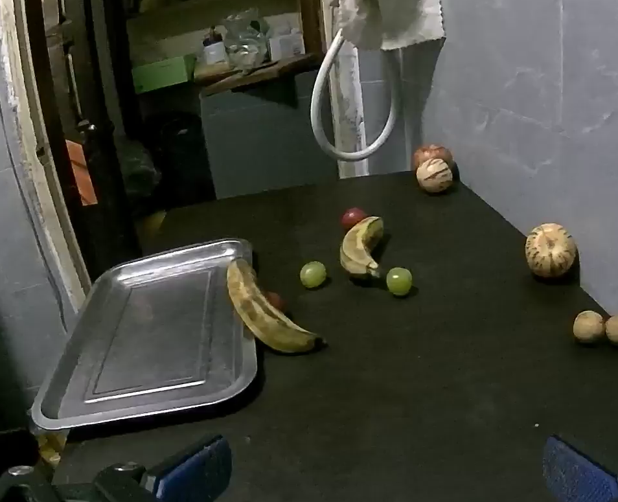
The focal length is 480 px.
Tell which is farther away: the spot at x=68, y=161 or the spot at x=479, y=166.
The more distant is the spot at x=68, y=161.
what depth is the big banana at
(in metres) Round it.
Roughly 0.40 meters.
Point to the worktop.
x=414, y=394
